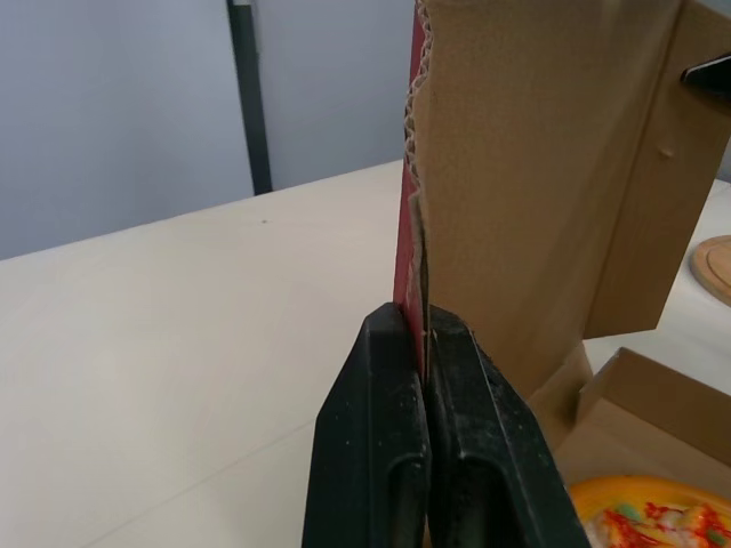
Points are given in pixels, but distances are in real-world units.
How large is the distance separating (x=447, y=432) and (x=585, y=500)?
0.231 metres

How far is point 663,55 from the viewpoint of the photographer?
0.688ft

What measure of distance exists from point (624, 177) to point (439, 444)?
228 mm

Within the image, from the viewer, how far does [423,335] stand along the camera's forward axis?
73 mm

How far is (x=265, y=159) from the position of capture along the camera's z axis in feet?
2.895

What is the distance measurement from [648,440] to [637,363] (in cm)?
5.2

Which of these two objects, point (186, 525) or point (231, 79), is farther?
point (231, 79)

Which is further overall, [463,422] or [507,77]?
[507,77]

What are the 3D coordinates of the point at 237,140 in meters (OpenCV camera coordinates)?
(-0.241, -0.253, 0.829)

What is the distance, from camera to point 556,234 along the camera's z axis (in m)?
0.210

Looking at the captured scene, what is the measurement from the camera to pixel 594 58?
172 mm

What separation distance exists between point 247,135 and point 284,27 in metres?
0.202

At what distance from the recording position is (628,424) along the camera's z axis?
12.17 inches

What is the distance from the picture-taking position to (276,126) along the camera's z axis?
2.890ft

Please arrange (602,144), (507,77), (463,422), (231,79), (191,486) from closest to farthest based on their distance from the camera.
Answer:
1. (463,422)
2. (507,77)
3. (602,144)
4. (191,486)
5. (231,79)

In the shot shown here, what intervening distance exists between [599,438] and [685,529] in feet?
0.253

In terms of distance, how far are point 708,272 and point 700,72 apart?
1.043 feet

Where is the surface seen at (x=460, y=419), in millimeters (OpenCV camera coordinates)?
(12, 19, 61)

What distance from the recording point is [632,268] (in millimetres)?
271

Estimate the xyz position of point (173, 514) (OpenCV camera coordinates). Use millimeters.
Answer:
(-113, 136, 260)

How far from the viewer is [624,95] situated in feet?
0.660

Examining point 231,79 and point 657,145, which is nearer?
point 657,145

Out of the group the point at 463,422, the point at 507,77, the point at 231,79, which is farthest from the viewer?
the point at 231,79
